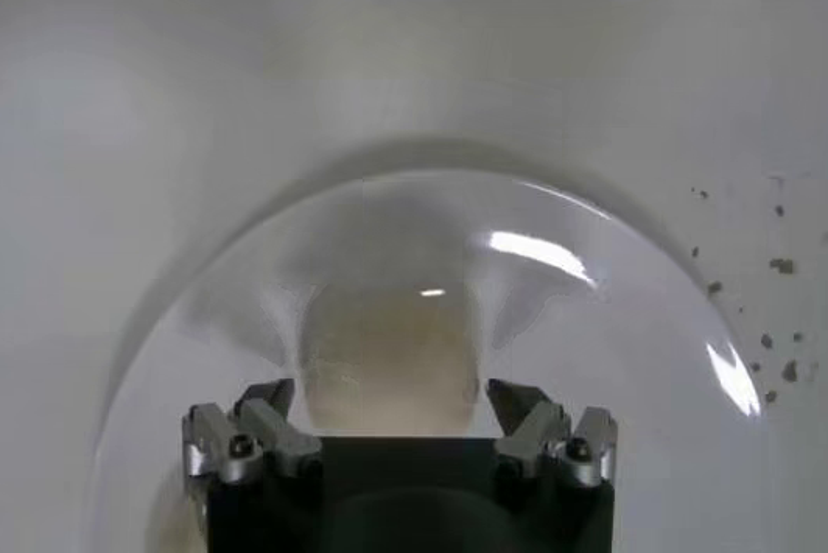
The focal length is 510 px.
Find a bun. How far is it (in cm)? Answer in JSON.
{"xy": [386, 355], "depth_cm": 24.9}
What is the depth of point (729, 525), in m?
0.253
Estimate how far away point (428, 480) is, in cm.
14.5
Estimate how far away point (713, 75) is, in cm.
27.4
